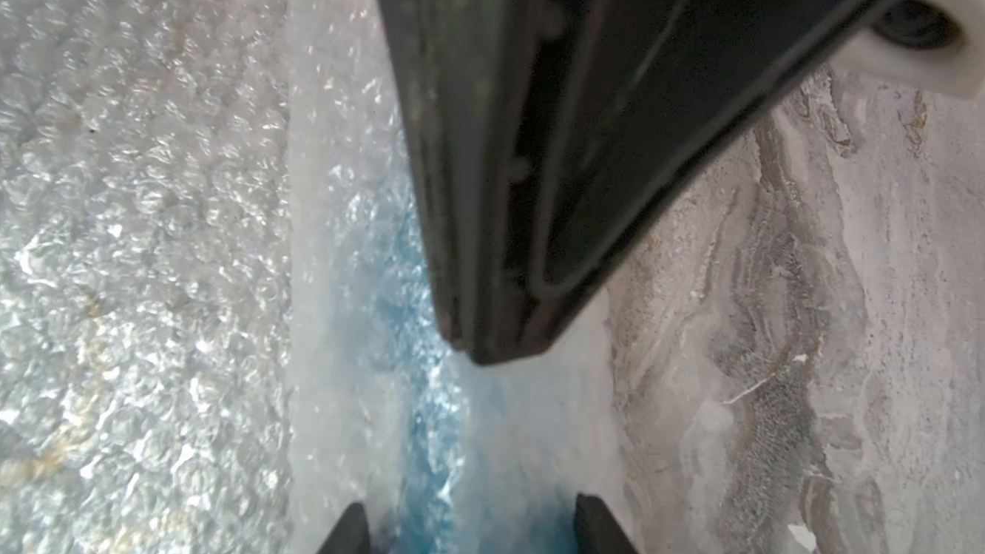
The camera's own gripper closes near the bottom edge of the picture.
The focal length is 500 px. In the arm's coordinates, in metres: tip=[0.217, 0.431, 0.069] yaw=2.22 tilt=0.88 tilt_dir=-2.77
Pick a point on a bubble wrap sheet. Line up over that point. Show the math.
Bubble wrap sheet: at (95, 88)
Going straight down, the gripper lands at: (421, 503)
Gap right in the image: about -0.106 m
Gap up in the image: about 0.107 m
Image right, in the arm's axes = (cos(yaw), sin(yaw)) = (cos(2.22), sin(2.22)) = (-0.605, 0.797)
Image up, in the arm's axes = (-sin(yaw), cos(yaw)) = (-0.797, -0.605)
Move = gap right * image right + gap up * image up = -0.106 * (-0.605, 0.797) + 0.107 * (-0.797, -0.605) = (-0.021, -0.149) m
Target = tip + move = (0.217, 0.431) + (-0.021, -0.149) = (0.196, 0.282) m
Distance to move = sqrt((-0.021)^2 + (-0.149)^2) = 0.150 m
Lined up before the move (within 0.02 m)? 0.150 >= 0.02, so no
